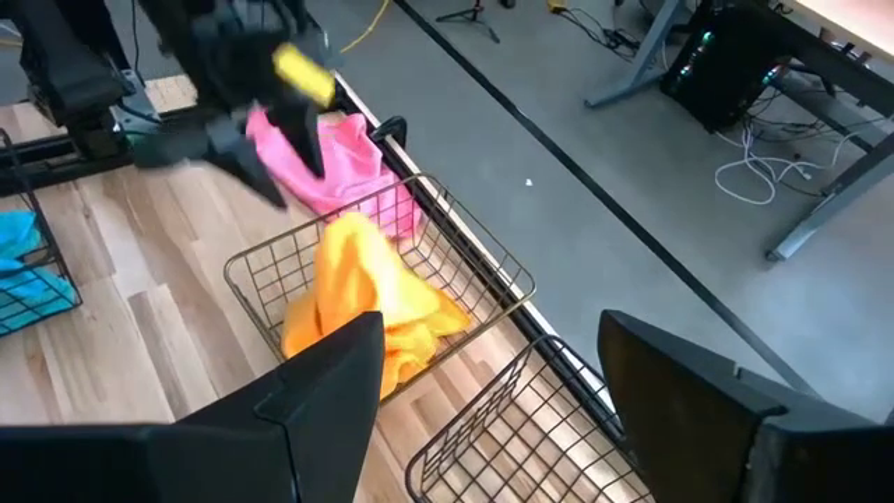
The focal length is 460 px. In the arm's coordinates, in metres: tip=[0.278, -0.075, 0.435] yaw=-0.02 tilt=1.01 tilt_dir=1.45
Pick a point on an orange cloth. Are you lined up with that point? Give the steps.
Orange cloth: pixel (365, 281)
Going straight down, the gripper lands: below the picture
Offset right in the picture ≈ -0.055 m
Offset up in the picture ≈ 0.220 m
Picture right, in the arm's axes = (cos(yaw), sin(yaw)) = (cos(-0.02), sin(-0.02)) = (1.000, -0.020)
Picture up, in the arm's axes = (-sin(yaw), cos(yaw)) = (0.020, 1.000)
Move = offset right · picture right + offset up · picture up = -0.055 · (1.000, -0.020) + 0.220 · (0.020, 1.000) = (-0.051, 0.221) m
Goal = tip + move = (0.278, -0.075) + (-0.051, 0.221) = (0.227, 0.146) m
Length of the move = √((-0.051)² + 0.221²) = 0.227 m
Lined up (within 0.02 m)? 0.227 ≥ 0.02, so no
